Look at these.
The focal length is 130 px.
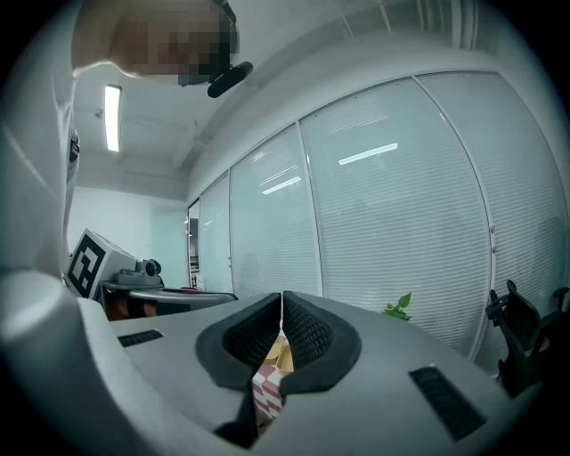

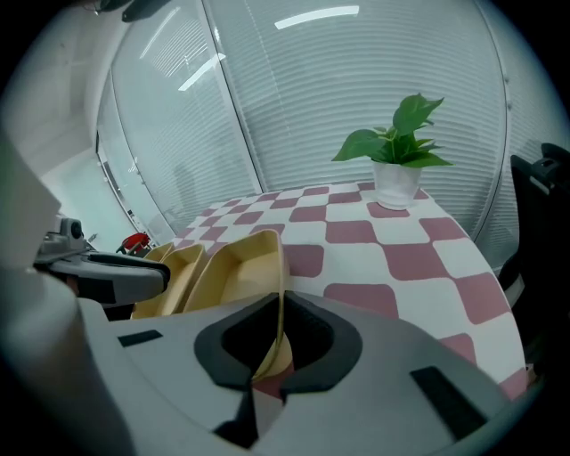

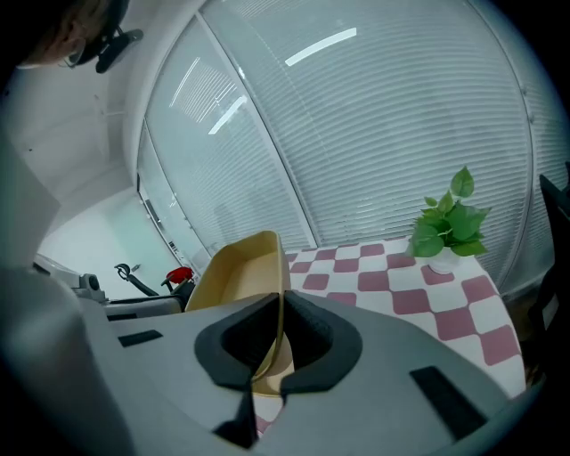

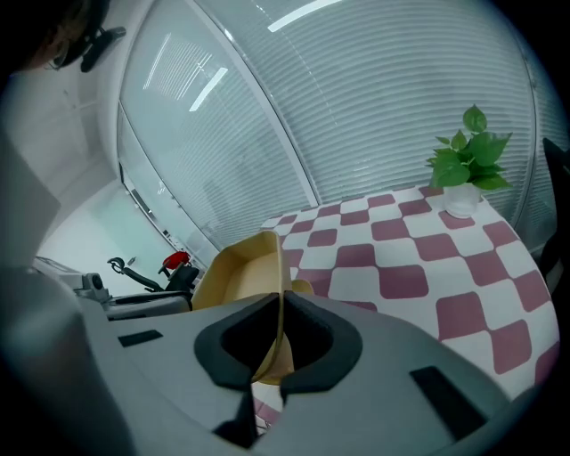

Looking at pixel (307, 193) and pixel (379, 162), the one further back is pixel (307, 193).
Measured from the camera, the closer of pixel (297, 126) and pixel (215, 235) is pixel (297, 126).
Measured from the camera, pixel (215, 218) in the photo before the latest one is 86.7 centimetres away.
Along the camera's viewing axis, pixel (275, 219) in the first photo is 113.8 centimetres out.
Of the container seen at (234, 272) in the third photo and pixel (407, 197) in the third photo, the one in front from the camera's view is the container seen at (234, 272) in the third photo.
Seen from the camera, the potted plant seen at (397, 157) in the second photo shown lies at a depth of 16.9 centimetres.
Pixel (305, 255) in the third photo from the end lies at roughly 20.8 centimetres from the camera.
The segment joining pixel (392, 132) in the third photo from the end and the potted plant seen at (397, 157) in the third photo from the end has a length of 8.6 centimetres.
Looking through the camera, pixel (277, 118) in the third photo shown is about 42.6 centimetres away.
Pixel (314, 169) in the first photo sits 96.4 centimetres from the camera.
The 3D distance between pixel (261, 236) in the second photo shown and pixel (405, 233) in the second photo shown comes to 23.0 centimetres.
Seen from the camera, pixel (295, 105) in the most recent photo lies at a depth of 35.3 centimetres.
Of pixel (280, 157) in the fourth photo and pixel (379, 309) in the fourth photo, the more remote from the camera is pixel (280, 157) in the fourth photo.
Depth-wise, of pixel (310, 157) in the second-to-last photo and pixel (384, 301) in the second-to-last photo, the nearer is pixel (384, 301) in the second-to-last photo.
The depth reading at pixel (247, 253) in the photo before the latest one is 19.0 centimetres.
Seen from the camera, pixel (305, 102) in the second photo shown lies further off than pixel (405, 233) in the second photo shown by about 15.7 centimetres.
